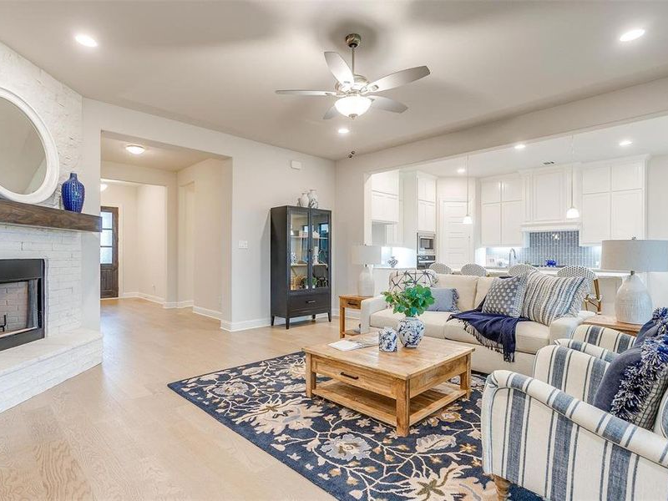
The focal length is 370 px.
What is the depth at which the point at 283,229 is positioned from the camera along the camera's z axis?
17.6 ft

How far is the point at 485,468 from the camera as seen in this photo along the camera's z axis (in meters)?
1.62

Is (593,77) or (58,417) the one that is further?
(593,77)

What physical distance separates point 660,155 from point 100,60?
26.6 feet

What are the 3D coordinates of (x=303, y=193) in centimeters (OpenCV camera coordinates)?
(-51, -94, 610)

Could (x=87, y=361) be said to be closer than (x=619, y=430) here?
No

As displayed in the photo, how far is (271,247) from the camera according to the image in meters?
5.61

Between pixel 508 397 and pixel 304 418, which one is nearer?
pixel 508 397

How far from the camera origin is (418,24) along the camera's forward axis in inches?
103

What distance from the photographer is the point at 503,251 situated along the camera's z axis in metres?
8.18

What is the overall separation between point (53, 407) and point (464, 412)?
2885 mm

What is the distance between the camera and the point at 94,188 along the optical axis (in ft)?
12.9

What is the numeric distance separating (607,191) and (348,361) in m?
6.56

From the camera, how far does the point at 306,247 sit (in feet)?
18.6

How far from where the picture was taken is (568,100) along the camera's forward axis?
395cm

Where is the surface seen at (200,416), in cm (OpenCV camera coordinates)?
(-91, 113, 250)

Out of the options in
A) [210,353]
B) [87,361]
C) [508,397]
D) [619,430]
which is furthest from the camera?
[210,353]

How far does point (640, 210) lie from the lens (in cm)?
635

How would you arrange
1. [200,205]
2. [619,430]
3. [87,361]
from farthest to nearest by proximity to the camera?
[200,205]
[87,361]
[619,430]

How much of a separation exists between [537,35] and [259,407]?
339 centimetres

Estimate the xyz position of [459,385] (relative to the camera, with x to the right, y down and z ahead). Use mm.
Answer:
(1015, 1091, 3014)

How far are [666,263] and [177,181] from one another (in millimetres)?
7547

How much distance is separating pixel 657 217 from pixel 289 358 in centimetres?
666
